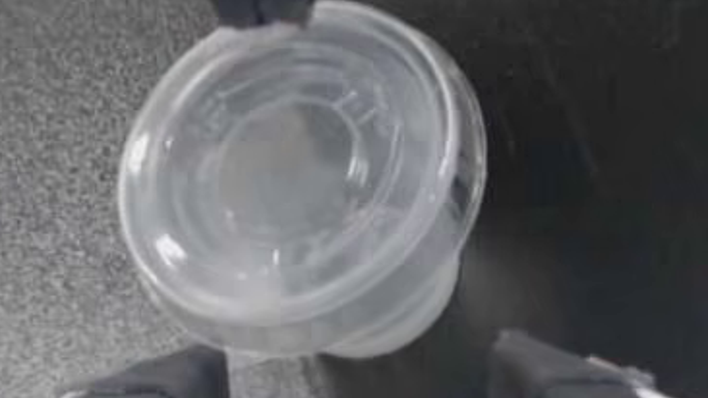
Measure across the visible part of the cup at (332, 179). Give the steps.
Actual size ~ 4.3 cm
Opposite edges: (118, 179), (484, 179)
Size in the image = 484 - 118 = 366 px
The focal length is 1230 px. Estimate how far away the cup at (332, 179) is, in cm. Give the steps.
Distance from the camera = focal length * actual size / size in the image = 1230 * 4.3 / 366 = 14.5 cm
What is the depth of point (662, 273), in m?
0.155
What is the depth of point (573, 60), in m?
0.170
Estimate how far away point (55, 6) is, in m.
0.209
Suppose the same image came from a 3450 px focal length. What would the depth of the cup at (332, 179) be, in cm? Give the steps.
Distance from the camera = focal length * actual size / size in the image = 3450 * 4.3 / 366 = 40.5 cm
